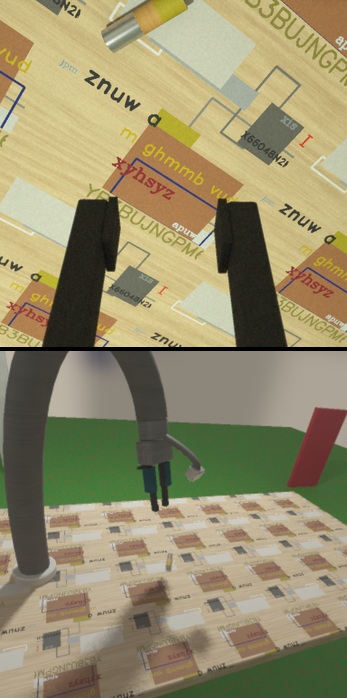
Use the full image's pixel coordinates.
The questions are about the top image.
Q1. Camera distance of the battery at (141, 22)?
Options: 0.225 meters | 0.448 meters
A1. 0.225 meters

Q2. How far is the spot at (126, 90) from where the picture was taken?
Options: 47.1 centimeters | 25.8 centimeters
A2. 25.8 centimeters

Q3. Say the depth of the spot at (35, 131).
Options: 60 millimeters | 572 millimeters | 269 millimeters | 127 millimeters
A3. 269 millimeters

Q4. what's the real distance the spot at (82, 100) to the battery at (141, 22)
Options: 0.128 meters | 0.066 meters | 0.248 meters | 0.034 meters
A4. 0.066 meters

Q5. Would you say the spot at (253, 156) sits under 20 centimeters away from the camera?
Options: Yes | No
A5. No

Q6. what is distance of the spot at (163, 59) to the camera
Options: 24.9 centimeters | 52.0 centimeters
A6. 24.9 centimeters

